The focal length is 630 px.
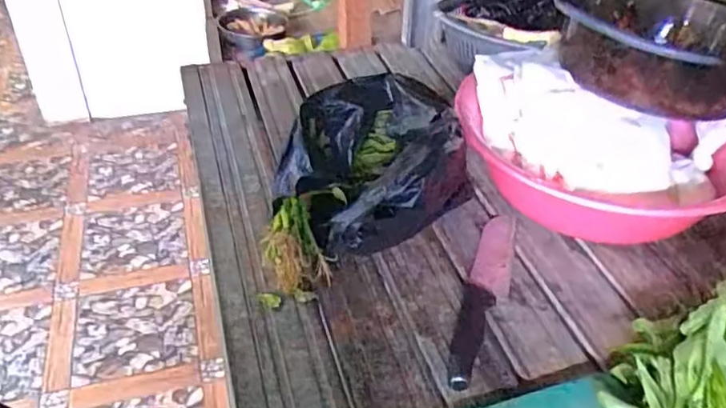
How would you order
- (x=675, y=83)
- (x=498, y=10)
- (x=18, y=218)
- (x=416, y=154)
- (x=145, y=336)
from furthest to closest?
(x=18, y=218), (x=145, y=336), (x=498, y=10), (x=675, y=83), (x=416, y=154)

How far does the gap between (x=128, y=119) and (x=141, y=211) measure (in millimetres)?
502

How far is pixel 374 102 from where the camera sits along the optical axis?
0.751m

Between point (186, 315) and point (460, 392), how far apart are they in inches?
53.41

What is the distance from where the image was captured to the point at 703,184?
0.758m

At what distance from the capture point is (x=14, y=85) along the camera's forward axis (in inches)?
96.69

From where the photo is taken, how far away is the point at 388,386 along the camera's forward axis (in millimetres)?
588

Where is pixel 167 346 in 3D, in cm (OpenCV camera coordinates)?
(-53.4, 38.7, 172.0)

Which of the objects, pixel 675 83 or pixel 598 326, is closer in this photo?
pixel 598 326

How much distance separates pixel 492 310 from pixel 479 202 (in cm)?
16.8

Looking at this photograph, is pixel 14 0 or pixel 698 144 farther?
pixel 14 0

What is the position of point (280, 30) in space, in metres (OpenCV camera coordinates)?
(-0.239, -0.507, 1.825)

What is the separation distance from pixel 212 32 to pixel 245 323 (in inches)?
60.92

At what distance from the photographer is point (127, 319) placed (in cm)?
176.3

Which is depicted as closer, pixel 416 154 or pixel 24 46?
pixel 416 154

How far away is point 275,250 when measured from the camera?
2.175 ft

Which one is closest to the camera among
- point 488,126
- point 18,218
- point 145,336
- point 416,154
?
point 416,154

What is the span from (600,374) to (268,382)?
11.89 inches

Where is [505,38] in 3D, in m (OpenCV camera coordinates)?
(0.211, -0.247, 0.938)

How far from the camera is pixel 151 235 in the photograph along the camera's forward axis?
1993mm

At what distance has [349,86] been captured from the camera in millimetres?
736

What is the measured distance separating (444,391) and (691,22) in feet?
1.917

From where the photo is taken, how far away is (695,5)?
0.837 m
